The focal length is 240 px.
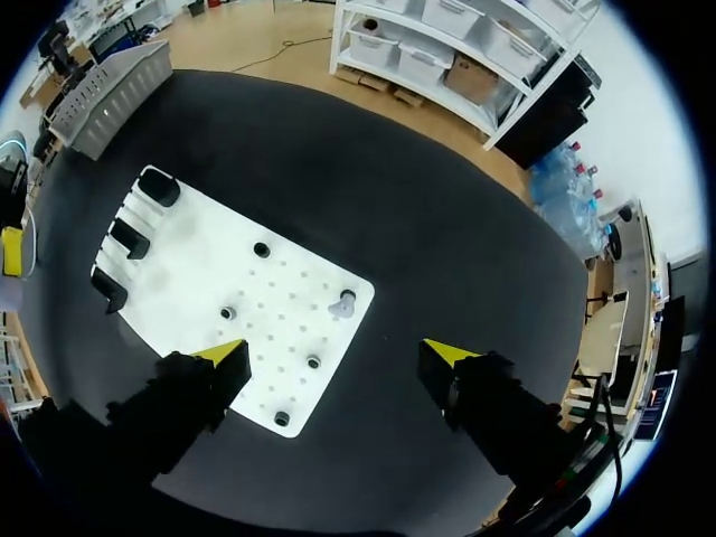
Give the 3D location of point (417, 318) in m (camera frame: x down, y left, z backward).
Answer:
(0.051, -0.066, -0.201)

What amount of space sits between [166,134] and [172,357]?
306 millimetres

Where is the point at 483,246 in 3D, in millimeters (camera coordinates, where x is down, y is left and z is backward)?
(-16, -151, -223)

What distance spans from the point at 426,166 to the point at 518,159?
5.263 feet

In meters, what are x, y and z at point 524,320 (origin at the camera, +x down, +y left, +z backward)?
(0.070, -0.213, -0.213)

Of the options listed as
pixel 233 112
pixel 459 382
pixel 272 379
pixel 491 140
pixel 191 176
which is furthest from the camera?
pixel 491 140

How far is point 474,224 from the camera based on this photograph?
0.228 metres

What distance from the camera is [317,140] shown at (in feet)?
0.746

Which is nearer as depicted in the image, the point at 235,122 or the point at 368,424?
the point at 368,424

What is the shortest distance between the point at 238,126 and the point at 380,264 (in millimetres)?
221

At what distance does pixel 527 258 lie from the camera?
23.0cm

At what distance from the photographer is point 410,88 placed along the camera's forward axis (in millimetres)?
1121

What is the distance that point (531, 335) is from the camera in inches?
8.31

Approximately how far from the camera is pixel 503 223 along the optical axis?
23.4 centimetres

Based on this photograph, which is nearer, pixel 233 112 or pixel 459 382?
pixel 459 382

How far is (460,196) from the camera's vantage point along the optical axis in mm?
233

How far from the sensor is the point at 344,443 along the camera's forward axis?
0.557 ft

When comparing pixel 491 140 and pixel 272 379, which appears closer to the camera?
pixel 272 379

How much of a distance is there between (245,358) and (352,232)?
145 mm

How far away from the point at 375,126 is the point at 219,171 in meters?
0.179

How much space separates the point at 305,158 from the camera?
0.725 ft

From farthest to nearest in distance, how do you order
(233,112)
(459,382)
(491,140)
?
(491,140) > (233,112) > (459,382)

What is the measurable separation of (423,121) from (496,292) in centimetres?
137.3
